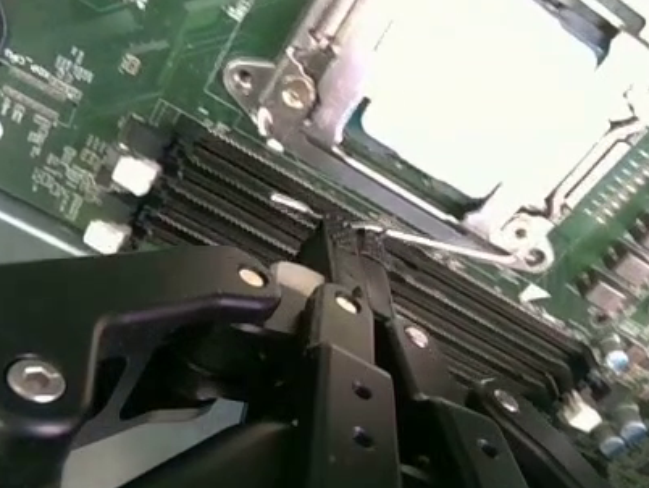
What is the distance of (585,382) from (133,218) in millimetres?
139

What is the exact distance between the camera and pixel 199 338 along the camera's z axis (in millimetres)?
103

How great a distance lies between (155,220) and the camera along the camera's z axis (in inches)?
6.72

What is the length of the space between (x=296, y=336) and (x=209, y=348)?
0.052 feet

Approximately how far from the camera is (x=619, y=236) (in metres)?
0.181

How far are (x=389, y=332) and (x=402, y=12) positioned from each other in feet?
0.233

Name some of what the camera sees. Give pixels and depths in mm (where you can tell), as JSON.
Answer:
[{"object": "thin bright wire locking lever", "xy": [446, 244]}, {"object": "small square cpu", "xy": [494, 71], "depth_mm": 151}, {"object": "green circuit board", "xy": [108, 55], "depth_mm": 158}]

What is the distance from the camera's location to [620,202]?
0.573ft

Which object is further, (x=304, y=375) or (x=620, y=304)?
(x=620, y=304)

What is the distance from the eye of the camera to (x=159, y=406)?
0.332ft

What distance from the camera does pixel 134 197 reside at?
0.160 metres

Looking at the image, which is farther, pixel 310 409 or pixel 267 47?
pixel 267 47

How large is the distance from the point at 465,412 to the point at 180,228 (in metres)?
0.104

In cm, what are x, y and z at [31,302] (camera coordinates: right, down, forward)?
(-3.6, 0.7, 7.8)

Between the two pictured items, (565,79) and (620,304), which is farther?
(620,304)

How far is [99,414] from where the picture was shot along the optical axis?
3.46 inches

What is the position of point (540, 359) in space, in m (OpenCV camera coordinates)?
(0.067, 0.036, 0.199)

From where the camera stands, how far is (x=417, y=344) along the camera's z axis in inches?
4.83
